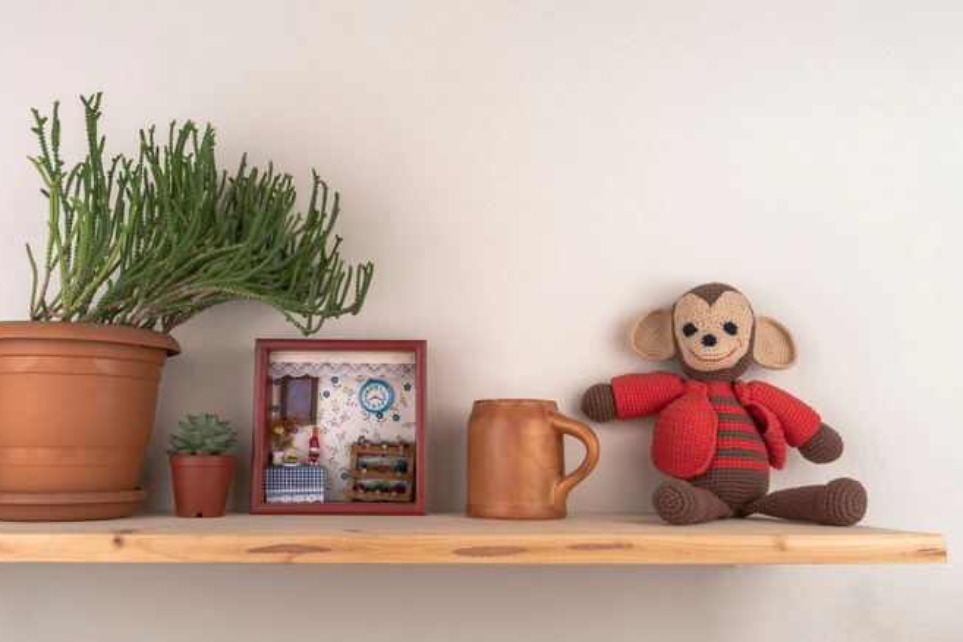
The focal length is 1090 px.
* **depth at the crochet monkey doll:** 106.9 centimeters
* **the terracotta saucer distance to camera:** 95.4 centimeters
* **Distance (the terracotta saucer at (56, 504), the clay mug at (522, 459)):** 42.1 centimeters
* **the terracotta pot at (63, 403) distance from lens:** 96.0 centimeters
